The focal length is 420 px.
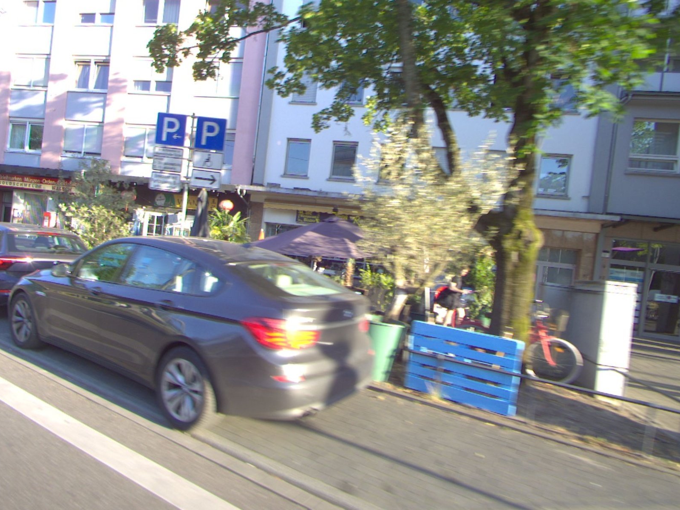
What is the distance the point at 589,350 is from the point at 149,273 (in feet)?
19.6

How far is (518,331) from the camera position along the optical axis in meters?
5.65

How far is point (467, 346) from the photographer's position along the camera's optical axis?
4870 millimetres

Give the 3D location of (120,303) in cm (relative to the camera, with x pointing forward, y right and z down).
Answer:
(386, -208, 44)

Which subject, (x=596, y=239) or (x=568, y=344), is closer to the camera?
(x=568, y=344)

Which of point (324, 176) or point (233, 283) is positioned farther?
point (324, 176)

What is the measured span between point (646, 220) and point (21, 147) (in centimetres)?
2641

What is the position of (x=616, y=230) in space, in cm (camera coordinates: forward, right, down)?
(1534, 973, -83)

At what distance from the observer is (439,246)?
5195mm

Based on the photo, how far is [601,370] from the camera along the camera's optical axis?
19.1 feet

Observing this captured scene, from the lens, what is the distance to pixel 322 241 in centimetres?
700

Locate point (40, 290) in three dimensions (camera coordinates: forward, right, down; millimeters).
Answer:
(4758, -3529, 399)

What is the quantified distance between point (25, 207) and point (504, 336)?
23311 millimetres

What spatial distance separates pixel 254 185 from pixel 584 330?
535 inches

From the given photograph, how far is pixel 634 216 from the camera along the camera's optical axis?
15.2m

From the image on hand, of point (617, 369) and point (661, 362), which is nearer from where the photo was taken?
point (617, 369)

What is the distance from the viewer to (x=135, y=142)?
18.7 meters

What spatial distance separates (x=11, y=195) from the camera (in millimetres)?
20789

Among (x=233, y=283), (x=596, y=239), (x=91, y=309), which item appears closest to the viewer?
(x=233, y=283)

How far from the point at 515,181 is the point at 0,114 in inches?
950

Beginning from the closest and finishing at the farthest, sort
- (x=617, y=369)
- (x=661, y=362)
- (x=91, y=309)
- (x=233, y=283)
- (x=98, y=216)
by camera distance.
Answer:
(x=233, y=283), (x=91, y=309), (x=617, y=369), (x=98, y=216), (x=661, y=362)

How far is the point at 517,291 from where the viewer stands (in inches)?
223

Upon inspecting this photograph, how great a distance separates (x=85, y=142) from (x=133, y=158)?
263cm
